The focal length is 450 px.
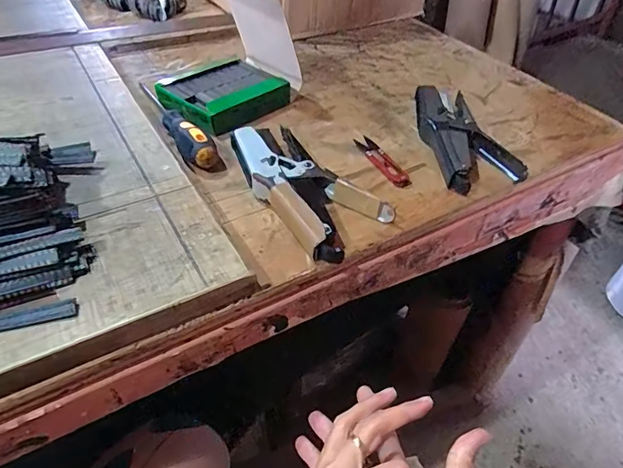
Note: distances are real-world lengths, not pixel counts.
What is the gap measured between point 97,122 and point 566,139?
22.19 inches

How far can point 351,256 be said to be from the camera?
1.320 feet

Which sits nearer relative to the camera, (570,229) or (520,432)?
(570,229)

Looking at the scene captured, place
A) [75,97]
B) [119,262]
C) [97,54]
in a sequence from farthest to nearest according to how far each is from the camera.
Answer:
[97,54] → [75,97] → [119,262]

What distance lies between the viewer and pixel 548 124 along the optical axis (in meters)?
0.583

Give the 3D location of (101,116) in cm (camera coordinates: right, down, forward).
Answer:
(-23.5, -13.1, 52.2)

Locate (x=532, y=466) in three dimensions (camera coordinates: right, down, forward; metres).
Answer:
(0.517, 0.543, 1.027)

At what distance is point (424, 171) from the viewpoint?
49.2 centimetres

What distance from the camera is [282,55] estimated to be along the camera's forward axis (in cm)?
60.8

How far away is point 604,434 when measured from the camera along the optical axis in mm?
1084

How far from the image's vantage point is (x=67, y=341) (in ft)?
0.993

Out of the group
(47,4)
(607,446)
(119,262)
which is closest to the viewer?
(119,262)

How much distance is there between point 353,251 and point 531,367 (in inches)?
42.10

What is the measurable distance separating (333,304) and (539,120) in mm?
395

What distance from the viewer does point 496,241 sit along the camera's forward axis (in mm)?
533

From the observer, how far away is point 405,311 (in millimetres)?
884

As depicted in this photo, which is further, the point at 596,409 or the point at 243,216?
the point at 596,409

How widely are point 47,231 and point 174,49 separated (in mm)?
478

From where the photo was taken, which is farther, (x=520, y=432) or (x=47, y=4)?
(x=520, y=432)

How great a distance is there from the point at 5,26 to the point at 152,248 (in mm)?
574

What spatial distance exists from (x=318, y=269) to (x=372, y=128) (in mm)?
249

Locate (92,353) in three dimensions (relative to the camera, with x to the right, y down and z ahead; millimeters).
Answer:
(-147, 80, 314)

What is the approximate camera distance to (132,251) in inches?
14.34
